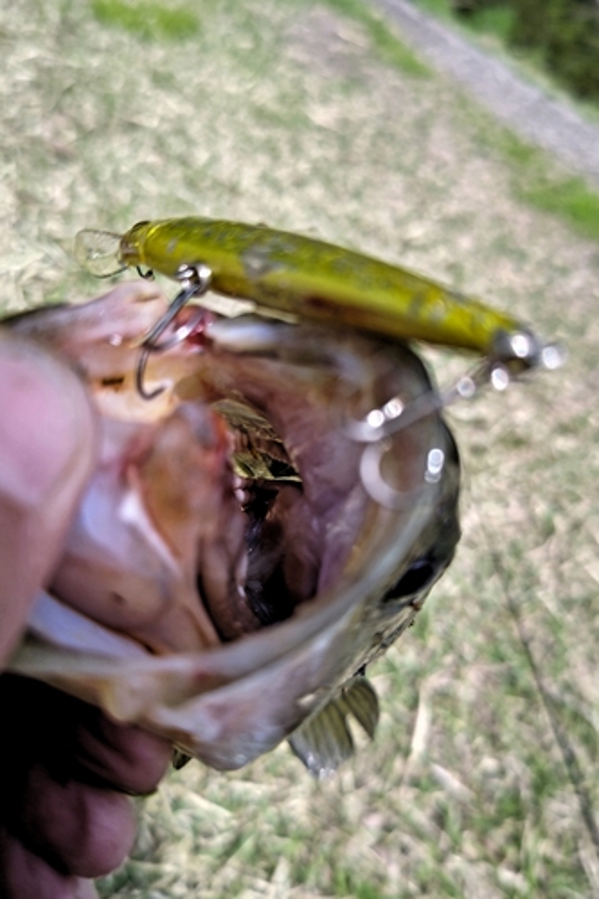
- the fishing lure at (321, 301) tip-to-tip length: 0.082 meters
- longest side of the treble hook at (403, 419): 0.031 meters
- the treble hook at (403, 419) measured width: 0.015 meters
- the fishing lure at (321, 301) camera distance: 0.225 meters
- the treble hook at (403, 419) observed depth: 0.234 meters
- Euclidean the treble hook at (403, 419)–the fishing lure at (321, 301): 0.025 meters
